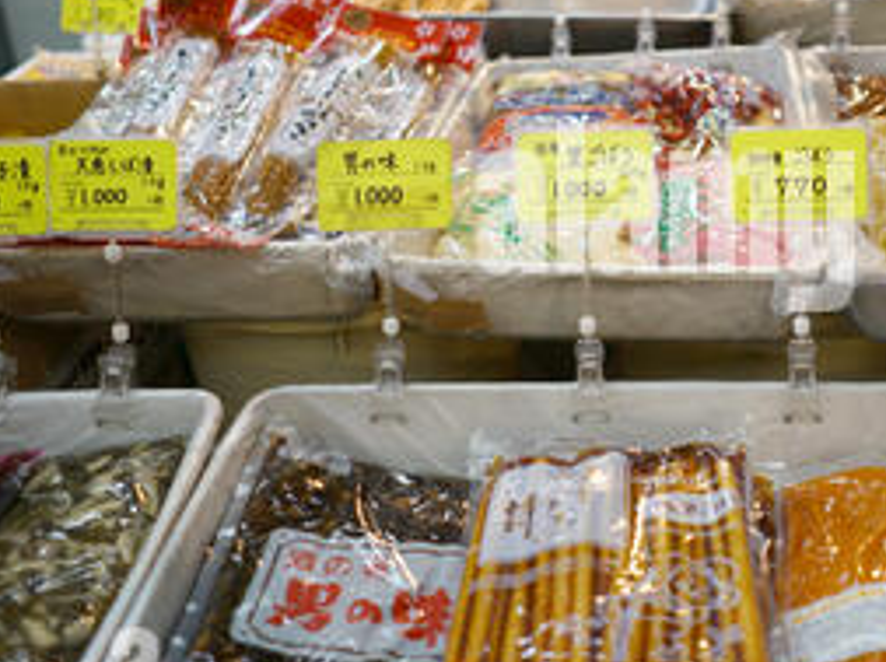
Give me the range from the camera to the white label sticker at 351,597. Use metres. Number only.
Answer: 1.118
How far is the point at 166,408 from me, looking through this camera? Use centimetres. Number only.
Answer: 124.7
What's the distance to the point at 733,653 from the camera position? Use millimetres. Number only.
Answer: 1040
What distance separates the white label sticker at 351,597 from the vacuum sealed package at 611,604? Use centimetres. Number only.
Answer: 17.7
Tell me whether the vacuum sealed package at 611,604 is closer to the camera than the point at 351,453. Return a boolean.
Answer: True
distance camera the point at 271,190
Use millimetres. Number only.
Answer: 1456
